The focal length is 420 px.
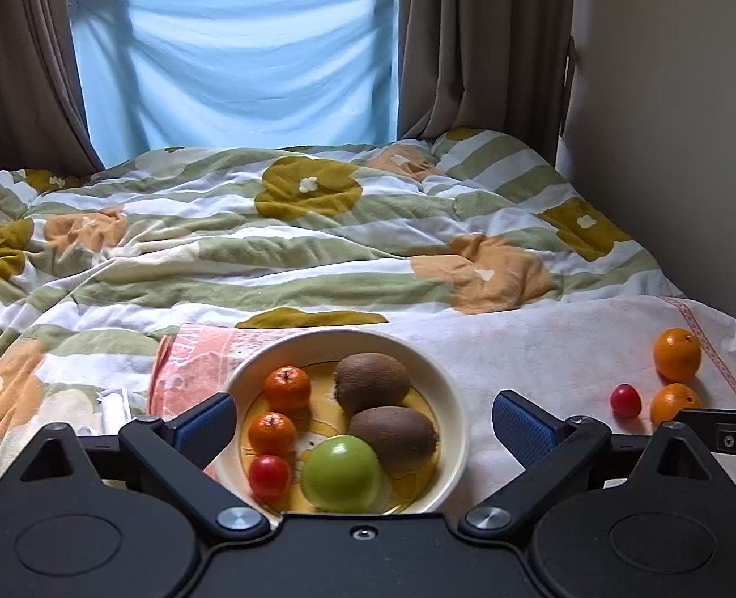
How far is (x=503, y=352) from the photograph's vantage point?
411 mm

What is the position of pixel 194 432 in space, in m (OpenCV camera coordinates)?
(-0.050, 0.038, 0.110)

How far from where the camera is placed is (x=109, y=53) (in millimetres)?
1102

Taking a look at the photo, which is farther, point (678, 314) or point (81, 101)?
point (81, 101)

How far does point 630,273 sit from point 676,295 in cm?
11.8

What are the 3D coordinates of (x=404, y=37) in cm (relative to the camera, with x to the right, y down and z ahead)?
(11.6, -82.1, 114.6)

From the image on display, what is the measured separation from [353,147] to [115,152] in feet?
2.984

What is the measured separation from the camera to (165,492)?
0.070 metres

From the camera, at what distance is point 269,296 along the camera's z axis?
76.1 centimetres

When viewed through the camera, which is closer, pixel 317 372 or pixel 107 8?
pixel 317 372

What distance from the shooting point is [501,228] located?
0.902 m

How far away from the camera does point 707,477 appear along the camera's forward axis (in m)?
0.063

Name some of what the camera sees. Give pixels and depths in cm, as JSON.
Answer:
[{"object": "red cherry tomato", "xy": [269, 475], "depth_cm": 27.2}, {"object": "cream bowl", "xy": [456, 418], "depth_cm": 31.7}, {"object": "flowered quilt", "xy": [258, 237], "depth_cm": 85.3}, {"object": "loose cherry tomato", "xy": [626, 399], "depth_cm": 33.6}, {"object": "green apple", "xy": [343, 472], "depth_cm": 25.6}]

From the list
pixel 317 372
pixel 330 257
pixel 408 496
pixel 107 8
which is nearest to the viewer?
pixel 408 496

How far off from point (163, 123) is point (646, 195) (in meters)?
1.630

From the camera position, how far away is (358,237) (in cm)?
88.4

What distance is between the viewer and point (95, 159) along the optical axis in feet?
4.034

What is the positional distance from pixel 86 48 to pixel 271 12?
0.680 m
